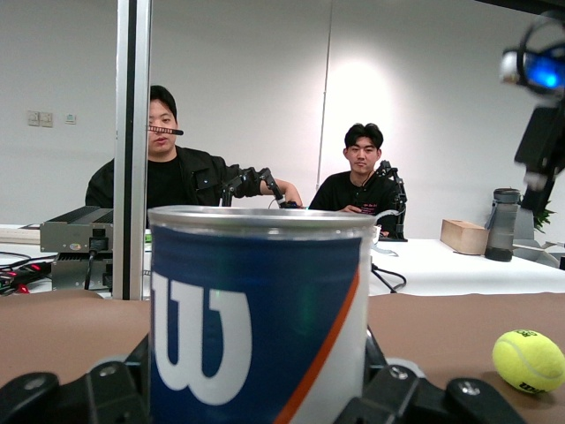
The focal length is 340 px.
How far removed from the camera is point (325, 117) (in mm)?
3486

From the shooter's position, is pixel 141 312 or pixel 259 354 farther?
pixel 141 312

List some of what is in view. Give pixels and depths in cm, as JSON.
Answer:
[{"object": "white desk", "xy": [459, 269], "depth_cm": 95.0}]

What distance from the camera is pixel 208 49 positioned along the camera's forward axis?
10.497 feet

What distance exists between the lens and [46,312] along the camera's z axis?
46.6 centimetres

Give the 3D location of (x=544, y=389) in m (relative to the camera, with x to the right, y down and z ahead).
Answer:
(0.278, 0.186, 0.366)

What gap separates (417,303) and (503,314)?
155 millimetres

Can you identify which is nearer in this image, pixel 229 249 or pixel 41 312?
pixel 229 249

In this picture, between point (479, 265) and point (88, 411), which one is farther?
point (479, 265)

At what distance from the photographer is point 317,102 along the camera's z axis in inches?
135.95

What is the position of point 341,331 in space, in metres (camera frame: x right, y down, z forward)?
(0.016, 0.032, 0.095)

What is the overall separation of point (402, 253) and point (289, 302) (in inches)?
43.51

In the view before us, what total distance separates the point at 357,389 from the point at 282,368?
36 mm

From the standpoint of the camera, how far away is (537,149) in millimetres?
372

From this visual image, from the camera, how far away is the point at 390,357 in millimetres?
438

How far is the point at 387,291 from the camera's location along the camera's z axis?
71.6 centimetres

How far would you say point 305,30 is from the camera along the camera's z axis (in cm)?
333.6

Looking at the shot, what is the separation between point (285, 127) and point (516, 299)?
295.5 centimetres
